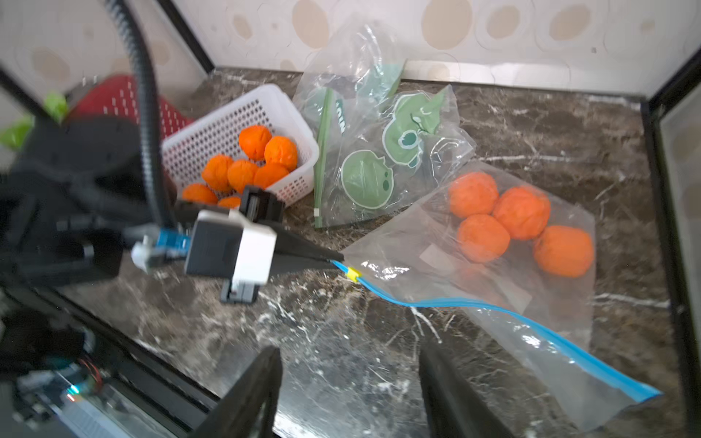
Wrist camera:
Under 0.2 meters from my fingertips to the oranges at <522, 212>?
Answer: No
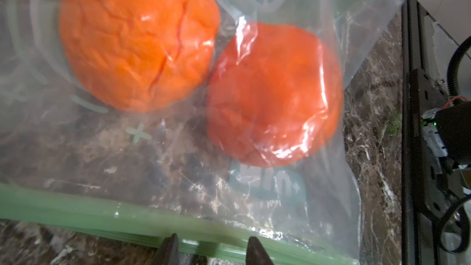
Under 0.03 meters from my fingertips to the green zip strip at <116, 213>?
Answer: No
